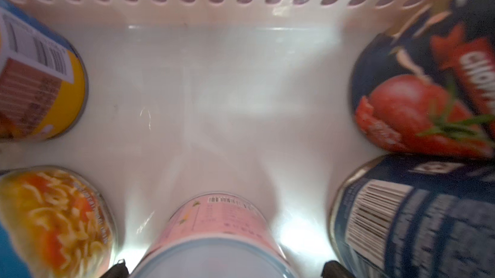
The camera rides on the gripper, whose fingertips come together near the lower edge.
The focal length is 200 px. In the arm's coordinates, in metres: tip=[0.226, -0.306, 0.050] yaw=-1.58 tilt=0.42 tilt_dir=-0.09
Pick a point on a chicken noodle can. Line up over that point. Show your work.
Chicken noodle can: at (15, 82)
Where the gripper would land: (223, 237)
Offset right in the picture ≈ -0.086 m
Offset up in the picture ≈ 0.080 m
Picture right, in the arm's axes = (cos(yaw), sin(yaw)) = (cos(-1.58), sin(-1.58)) = (-0.009, -1.000)
Picture up, in the arm's axes = (-sin(yaw), cos(yaw)) = (1.000, -0.009)
Move = offset right · picture right + offset up · picture up = -0.086 · (-0.009, -1.000) + 0.080 · (1.000, -0.009) = (0.081, 0.085) m
New position = tip + move = (0.226, -0.306) + (0.081, 0.085) = (0.307, -0.221) m
Length of the move = √(0.081² + 0.085²) = 0.117 m
Lined up before moving (within 0.02 m)? 0.117 ≥ 0.02, so no
